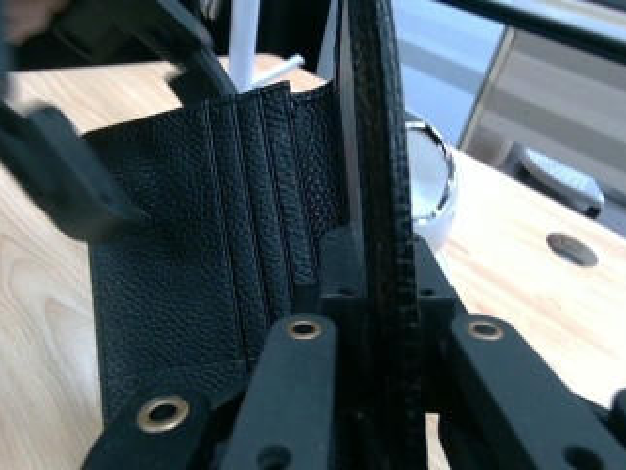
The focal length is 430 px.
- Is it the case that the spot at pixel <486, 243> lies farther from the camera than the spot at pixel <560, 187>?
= no
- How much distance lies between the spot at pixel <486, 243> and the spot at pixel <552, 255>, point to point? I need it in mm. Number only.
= 66
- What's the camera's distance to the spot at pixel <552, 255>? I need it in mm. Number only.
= 384
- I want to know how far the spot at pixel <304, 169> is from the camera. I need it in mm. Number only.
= 163
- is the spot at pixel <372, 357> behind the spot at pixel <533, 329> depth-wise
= no
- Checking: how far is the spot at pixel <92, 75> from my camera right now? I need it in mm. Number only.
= 523
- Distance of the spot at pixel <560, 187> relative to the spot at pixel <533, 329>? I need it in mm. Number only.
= 1714
